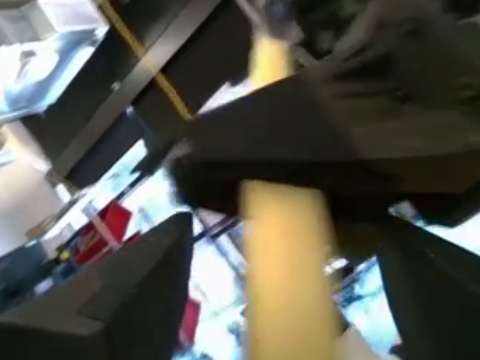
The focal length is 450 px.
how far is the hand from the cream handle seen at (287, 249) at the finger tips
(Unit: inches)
0.8 in
